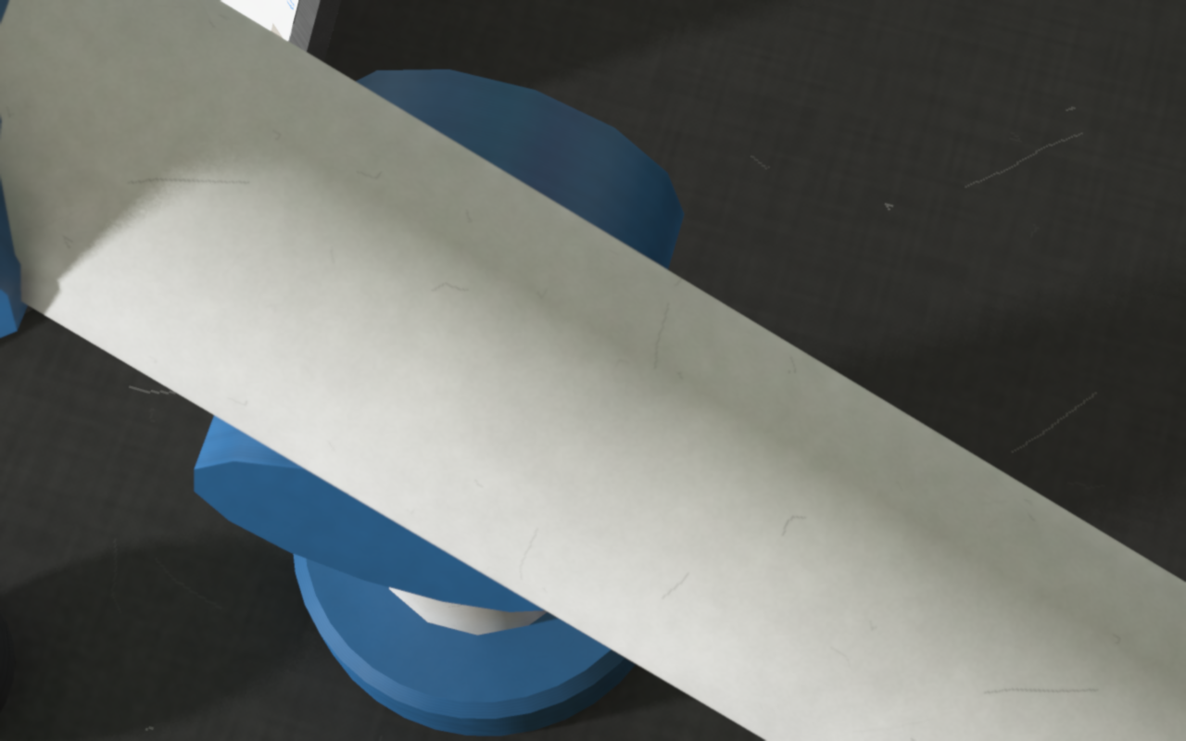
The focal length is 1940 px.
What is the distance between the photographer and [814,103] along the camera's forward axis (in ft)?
2.155

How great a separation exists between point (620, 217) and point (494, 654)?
0.180 meters

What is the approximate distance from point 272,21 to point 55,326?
0.123 meters

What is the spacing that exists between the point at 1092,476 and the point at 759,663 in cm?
29.9

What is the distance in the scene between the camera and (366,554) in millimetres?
438

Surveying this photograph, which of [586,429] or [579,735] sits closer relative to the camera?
[586,429]

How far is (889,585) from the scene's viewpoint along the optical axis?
1.094 feet

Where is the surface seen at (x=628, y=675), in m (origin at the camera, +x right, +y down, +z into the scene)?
(0.011, 0.093, 0.587)

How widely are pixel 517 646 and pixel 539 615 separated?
0.035 ft

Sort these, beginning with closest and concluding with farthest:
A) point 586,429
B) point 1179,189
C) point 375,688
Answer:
point 586,429
point 375,688
point 1179,189

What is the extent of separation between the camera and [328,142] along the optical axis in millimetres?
334

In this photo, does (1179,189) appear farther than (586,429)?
Yes

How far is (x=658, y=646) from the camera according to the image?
345mm

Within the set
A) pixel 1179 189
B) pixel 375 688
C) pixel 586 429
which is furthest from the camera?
pixel 1179 189

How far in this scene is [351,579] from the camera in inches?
22.17

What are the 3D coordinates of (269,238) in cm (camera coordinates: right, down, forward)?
(-5.5, -2.2, 32.7)

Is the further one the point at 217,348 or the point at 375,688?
the point at 375,688

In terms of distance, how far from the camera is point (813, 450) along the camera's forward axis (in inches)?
13.26

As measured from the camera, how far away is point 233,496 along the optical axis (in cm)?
42.2

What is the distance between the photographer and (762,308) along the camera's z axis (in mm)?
630

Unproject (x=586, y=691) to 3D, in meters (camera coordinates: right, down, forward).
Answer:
(-0.002, 0.092, 0.558)

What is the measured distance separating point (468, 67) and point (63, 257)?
0.345 m
